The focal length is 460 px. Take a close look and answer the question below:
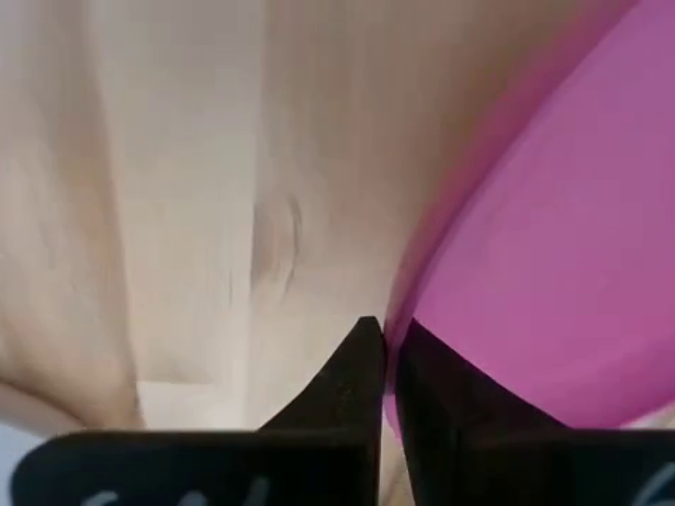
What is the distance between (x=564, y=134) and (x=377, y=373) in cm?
9.0

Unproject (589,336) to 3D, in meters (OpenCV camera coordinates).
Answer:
(0.093, 0.031, 0.165)

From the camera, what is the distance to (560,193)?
0.13 metres

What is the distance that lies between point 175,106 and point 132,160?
0.070 feet

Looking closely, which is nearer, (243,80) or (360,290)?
(243,80)

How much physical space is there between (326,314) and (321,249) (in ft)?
0.10

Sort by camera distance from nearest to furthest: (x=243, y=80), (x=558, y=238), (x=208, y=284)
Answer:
(x=243, y=80) → (x=558, y=238) → (x=208, y=284)

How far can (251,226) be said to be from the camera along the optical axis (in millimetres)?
147

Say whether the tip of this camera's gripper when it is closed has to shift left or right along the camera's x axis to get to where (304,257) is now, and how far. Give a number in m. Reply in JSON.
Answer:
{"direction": "left", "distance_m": 0.024}

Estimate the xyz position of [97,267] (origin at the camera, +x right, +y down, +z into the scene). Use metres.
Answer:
(-0.079, 0.005, 0.152)

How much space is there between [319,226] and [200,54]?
61 mm

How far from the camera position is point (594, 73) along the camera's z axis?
11.7 centimetres

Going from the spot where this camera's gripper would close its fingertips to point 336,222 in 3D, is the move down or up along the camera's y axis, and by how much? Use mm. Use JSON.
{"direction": "up", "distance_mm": 29}

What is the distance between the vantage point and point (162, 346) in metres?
0.18

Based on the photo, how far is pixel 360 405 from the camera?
65mm

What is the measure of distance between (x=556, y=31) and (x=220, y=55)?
0.09 metres

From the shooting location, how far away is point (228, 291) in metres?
0.16

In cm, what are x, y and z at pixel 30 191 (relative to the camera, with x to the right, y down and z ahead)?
(-8.8, -1.8, 13.3)

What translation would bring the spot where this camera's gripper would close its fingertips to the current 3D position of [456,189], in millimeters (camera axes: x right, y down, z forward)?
(24, -39, 34)

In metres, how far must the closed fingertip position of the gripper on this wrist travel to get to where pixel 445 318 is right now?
0.04

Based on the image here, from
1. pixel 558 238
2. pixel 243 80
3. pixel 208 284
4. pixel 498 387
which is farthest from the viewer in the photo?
pixel 208 284

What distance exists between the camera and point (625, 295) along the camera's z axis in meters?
0.16

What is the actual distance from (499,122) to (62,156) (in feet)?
0.40

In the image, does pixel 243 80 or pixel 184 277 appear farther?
pixel 184 277

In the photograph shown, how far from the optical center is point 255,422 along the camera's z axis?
217 millimetres

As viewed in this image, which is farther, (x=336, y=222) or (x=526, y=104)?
(x=336, y=222)

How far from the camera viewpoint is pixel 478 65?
0.12 metres
